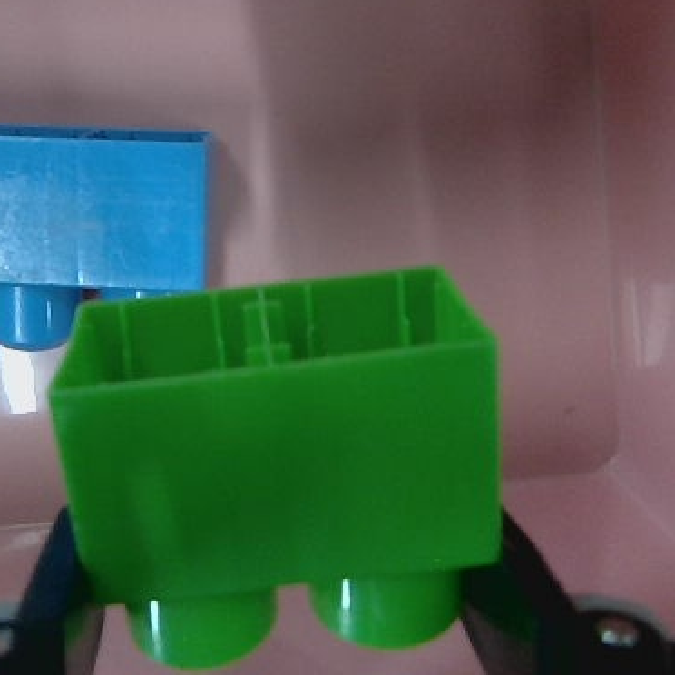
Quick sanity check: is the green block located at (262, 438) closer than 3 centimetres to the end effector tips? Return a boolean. False
